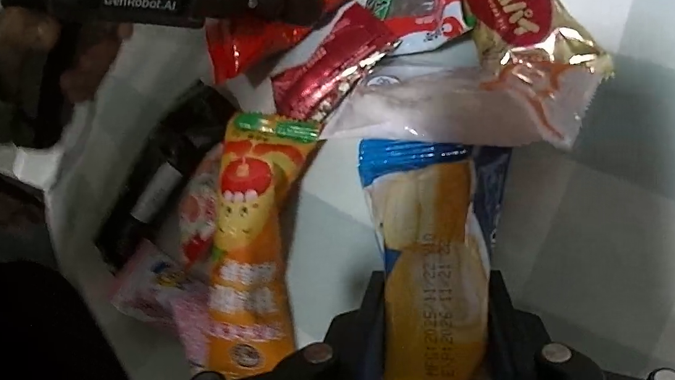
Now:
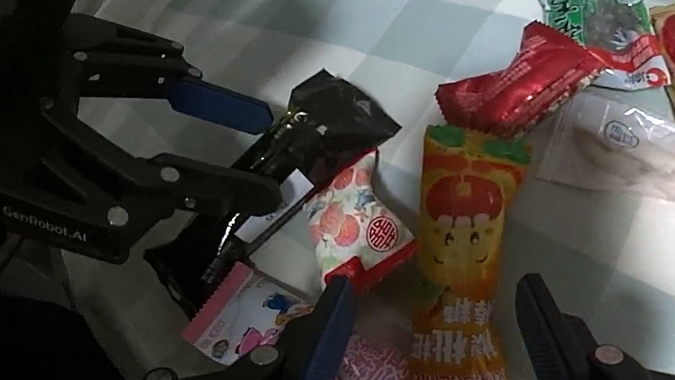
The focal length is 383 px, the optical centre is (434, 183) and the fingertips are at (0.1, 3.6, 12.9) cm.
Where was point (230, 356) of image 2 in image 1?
[130, 311]
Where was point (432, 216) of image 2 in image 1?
[222, 194]
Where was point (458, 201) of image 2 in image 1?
[237, 180]
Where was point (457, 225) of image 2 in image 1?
[235, 201]
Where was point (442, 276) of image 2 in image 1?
[222, 242]
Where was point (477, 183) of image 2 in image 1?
[253, 164]
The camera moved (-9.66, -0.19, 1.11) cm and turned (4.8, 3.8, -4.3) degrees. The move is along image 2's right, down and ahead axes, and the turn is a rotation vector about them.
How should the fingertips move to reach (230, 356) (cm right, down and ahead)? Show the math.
Match in image 1: (130, 311)
Lens distortion: too large to triangulate
Depth: about 13.0 cm
Right of the camera: about -8.4 cm
Down from the camera: about 7.2 cm
From the fingertips = (right, down, depth) - fingertips = (-8.4, 7.2, 13.0) - (0.1, 3.6, 12.9) = (-8.5, 3.6, 0.1) cm
Would the fingertips close on that exact spot? no
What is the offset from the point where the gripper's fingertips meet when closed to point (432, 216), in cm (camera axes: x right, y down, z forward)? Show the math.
Match in image 1: (222, 194)
Lens distortion: too large to triangulate
Depth: about 12.6 cm
Right of the camera = (x - centre x) * depth / focal length = (432 - 434) * 12.6 / 383 = -0.1 cm
Down from the camera = (y - centre y) * depth / focal length = (216 - 183) * 12.6 / 383 = 1.1 cm
From the fingertips = (right, down, depth) - fingertips = (-0.1, 1.1, 12.6) - (0.1, 3.6, 12.9) = (-0.2, -2.5, -0.3) cm
Would the fingertips close on that exact spot? no
